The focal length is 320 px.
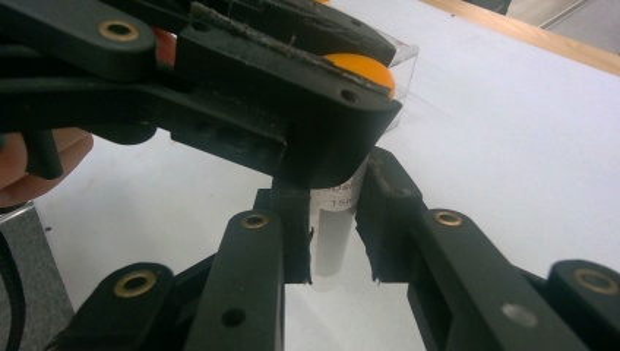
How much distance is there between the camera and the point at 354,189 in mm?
103

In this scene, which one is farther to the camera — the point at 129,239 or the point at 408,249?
the point at 129,239

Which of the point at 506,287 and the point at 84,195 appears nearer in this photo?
the point at 506,287

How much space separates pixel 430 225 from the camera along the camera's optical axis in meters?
0.081

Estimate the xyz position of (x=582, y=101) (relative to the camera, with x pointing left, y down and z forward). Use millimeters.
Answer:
(-261, -71, 302)

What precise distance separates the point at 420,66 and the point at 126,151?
0.979ft

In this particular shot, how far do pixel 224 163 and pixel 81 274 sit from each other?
4.62 inches

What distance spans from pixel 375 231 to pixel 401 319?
0.110 metres

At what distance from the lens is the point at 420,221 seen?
0.086 m

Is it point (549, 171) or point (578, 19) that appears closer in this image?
point (549, 171)

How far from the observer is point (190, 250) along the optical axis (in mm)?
204

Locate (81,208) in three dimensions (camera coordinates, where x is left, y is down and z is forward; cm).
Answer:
(16.3, 2.4, 22.5)

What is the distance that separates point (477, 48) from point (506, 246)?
258 millimetres

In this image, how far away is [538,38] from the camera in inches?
16.50

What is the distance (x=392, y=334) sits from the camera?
0.568 feet

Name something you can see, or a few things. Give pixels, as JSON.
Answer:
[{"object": "cap", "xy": [366, 69]}]

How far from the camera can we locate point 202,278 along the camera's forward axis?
83 millimetres

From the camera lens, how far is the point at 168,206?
0.226 meters
